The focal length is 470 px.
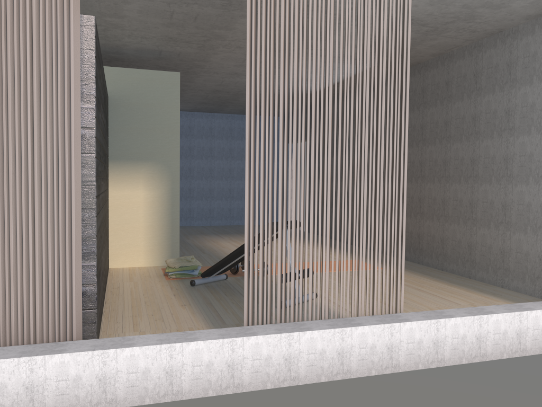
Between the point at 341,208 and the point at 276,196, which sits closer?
the point at 276,196

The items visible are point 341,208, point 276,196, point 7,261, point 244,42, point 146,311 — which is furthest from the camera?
point 341,208

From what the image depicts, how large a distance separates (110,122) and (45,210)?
3.65 metres

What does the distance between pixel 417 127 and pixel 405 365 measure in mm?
4324

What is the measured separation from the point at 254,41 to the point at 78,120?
1.09 metres

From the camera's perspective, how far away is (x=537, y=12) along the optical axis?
4504 millimetres

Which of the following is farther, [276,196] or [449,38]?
[449,38]

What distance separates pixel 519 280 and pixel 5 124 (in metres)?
4.79

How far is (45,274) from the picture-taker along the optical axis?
2468 millimetres

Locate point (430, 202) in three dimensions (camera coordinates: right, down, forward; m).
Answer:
(2.13, -0.01, 6.26)

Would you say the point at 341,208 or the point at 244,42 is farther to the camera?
the point at 341,208

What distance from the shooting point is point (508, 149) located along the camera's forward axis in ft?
16.4

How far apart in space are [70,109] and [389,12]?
203 cm

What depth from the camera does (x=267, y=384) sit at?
2654mm

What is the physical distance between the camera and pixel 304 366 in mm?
2719

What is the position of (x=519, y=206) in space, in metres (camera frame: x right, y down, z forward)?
(2.57, 0.03, 4.86)

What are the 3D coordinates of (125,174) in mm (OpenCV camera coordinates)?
(-1838, -365, 5938)

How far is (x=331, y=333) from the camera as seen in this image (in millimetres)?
2760

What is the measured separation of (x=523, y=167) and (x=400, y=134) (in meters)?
2.42

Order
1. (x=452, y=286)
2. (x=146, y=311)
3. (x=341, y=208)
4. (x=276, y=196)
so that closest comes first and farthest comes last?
(x=276, y=196)
(x=146, y=311)
(x=452, y=286)
(x=341, y=208)

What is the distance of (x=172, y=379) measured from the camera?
2.49 m

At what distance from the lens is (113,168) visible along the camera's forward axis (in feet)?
19.3

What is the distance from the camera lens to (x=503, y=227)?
16.6 ft
